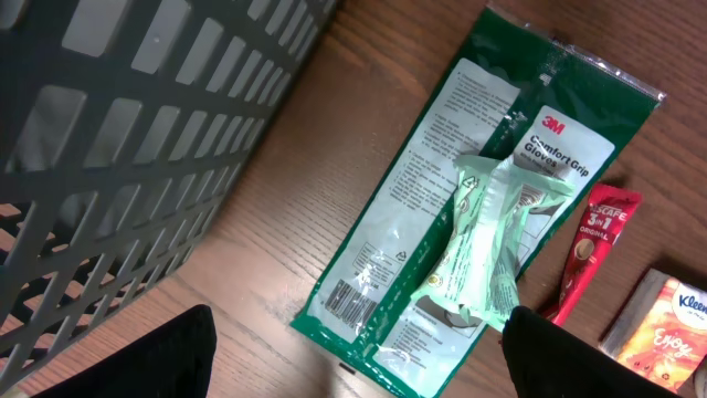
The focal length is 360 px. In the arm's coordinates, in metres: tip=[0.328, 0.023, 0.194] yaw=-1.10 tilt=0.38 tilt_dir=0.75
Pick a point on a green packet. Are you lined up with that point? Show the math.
Green packet: pixel (470, 286)
Spot straight below the gripper: (381, 220)
Gap right in the image: about 0.063 m
Gap up in the image: about -0.039 m
Image right, in the arm's axes = (cos(yaw), sin(yaw)) = (cos(-1.10), sin(-1.10)) = (0.454, -0.891)
Image up, in the arm's axes = (-sin(yaw), cos(yaw)) = (0.891, 0.454)
Move = gap right * image right + gap up * image up = 0.063 * (0.454, -0.891) + (-0.039) * (0.891, 0.454) = (-0.006, -0.074) m
Goal = tip + move = (0.328, 0.023) + (-0.006, -0.074) = (0.322, -0.051) m
Distance to move = sqrt((-0.006)^2 + (-0.074)^2) = 0.074 m
Lined up (within 0.02 m)? 0.074 >= 0.02, so no
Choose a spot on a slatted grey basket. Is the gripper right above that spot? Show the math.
Slatted grey basket: pixel (146, 81)
Spot straight below the gripper: (381, 220)
Gap right in the image: about -0.069 m
Gap up in the image: about 0.069 m
Image right, in the arm's axes = (cos(yaw), sin(yaw)) = (cos(-1.10), sin(-1.10)) = (0.454, -0.891)
Image up, in the arm's axes = (-sin(yaw), cos(yaw)) = (0.891, 0.454)
Move = gap right * image right + gap up * image up = -0.069 * (0.454, -0.891) + 0.069 * (0.891, 0.454) = (0.030, 0.093) m
Goal = tip + move = (0.328, 0.023) + (0.030, 0.093) = (0.358, 0.116) m
Distance to move = sqrt(0.030^2 + 0.093^2) = 0.098 m
Lined up (within 0.02 m)? 0.098 >= 0.02, so no
